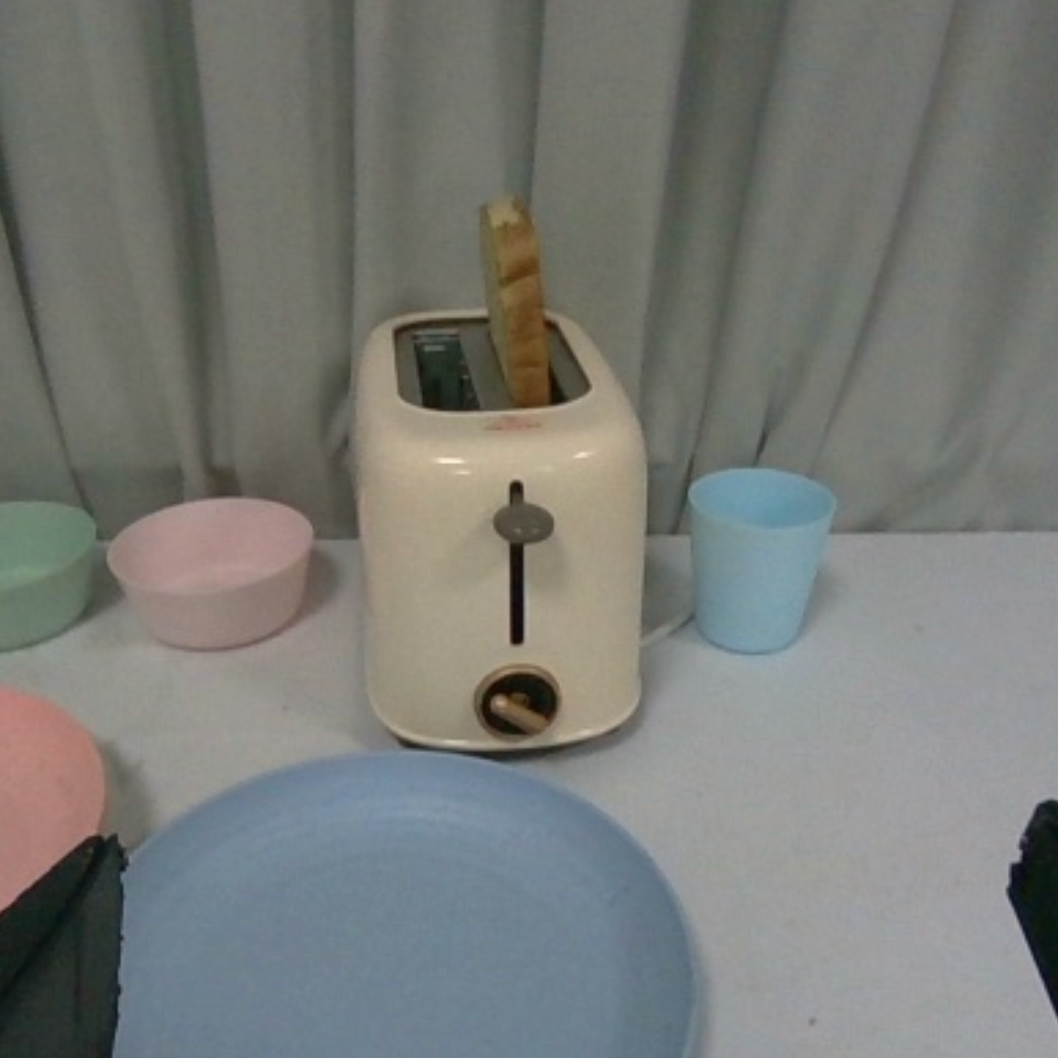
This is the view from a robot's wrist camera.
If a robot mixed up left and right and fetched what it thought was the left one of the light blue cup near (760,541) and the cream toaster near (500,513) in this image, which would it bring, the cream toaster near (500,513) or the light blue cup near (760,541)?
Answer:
The light blue cup.
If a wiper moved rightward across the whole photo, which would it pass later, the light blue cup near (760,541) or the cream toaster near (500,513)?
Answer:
The light blue cup.
